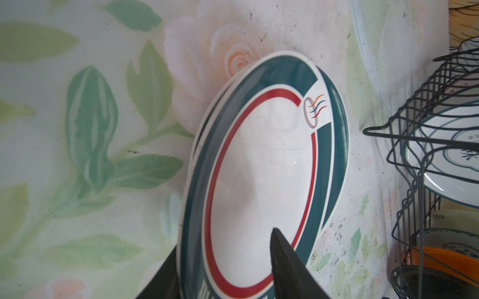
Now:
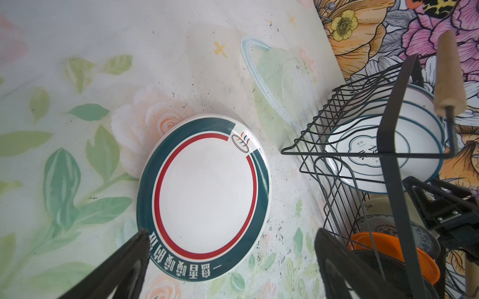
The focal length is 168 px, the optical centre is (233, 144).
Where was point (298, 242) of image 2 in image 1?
[354, 244]
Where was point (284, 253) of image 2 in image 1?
[339, 254]
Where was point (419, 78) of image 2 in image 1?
out of view
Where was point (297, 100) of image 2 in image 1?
[393, 64]
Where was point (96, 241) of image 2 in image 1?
[135, 211]
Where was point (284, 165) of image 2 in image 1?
[361, 150]
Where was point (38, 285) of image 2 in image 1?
[61, 258]
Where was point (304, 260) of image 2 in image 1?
[356, 264]
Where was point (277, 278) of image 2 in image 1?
[326, 280]
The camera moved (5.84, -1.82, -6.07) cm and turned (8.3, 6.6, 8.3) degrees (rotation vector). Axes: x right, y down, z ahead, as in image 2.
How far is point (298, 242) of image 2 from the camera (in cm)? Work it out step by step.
Same point in image 1: (354, 244)
Lens distortion: small, but non-square pixels can throw off triangulation
Estimated depth ~ 32.8 cm
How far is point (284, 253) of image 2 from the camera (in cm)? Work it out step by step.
Same point in image 1: (339, 254)
Lens distortion: small, but non-square pixels can throw off triangulation
Estimated depth ~ 30.3 cm
